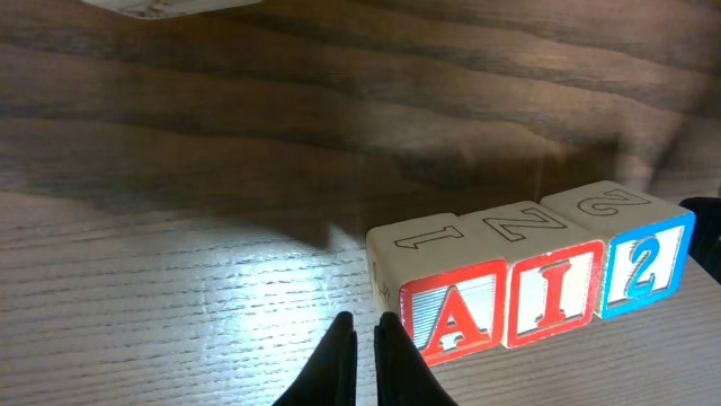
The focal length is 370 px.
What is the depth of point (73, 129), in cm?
8.3
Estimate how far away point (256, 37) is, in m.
0.086
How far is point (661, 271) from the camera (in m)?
0.108
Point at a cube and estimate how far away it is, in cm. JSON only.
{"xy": [436, 276], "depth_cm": 8.9}
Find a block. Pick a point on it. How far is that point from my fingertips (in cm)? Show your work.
Where the fingertips would meet: pixel (359, 333), depth ≈ 9.5 cm
Block: pixel (642, 224), depth ≈ 10.1 cm
Ahead = object depth - fingertip depth = 10.1 - 9.5 = 0.6 cm
Right of the fingertips ≈ 7.9 cm
Down from the fingertips ≈ -2.8 cm
Total distance = √(ahead² + right² + down²) = √(0.6² + 7.9² + (-2.8)²) = 8.4 cm
